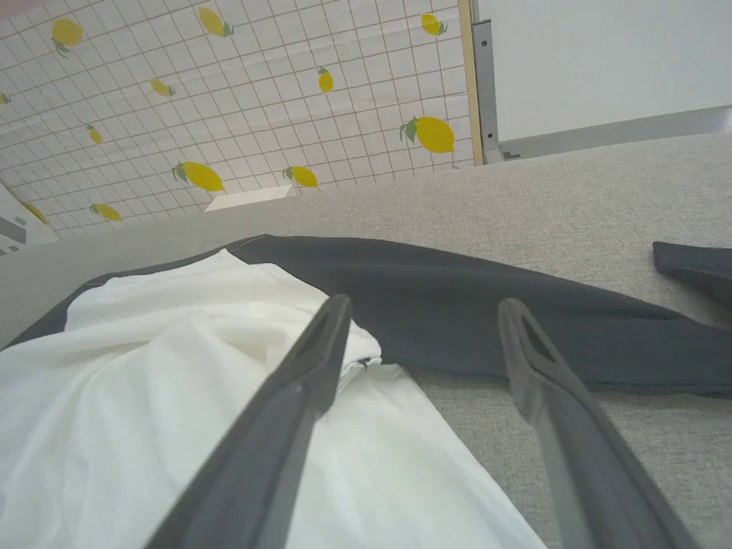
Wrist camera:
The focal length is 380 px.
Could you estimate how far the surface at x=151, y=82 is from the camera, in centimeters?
80.3
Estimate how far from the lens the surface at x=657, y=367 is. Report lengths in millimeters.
159
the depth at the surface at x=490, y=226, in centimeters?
26.8
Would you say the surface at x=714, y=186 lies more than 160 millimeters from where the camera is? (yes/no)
yes
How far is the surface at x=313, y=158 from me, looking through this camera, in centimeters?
86.2
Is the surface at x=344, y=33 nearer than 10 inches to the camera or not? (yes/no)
no
